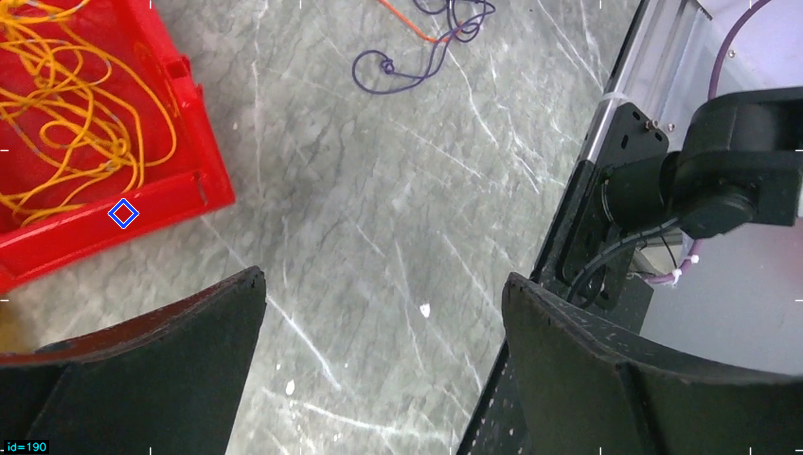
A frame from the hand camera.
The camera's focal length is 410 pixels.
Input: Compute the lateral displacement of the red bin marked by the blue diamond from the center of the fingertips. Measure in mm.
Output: left 131mm
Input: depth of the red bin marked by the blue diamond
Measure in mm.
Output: 199mm
